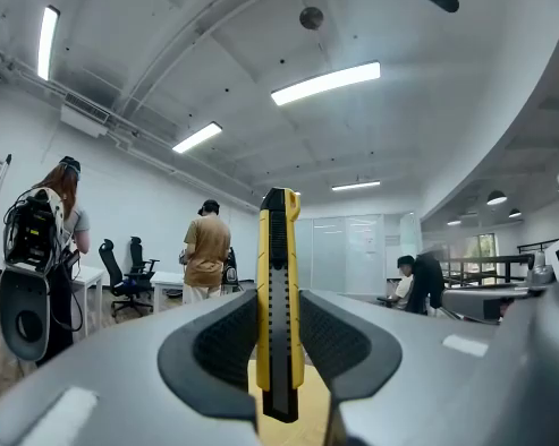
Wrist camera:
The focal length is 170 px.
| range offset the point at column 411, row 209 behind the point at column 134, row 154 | 84 centimetres. |
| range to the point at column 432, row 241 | 242 centimetres. |
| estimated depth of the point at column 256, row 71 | 105 centimetres. |
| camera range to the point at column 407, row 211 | 248 centimetres. |
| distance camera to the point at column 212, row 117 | 154 centimetres. |
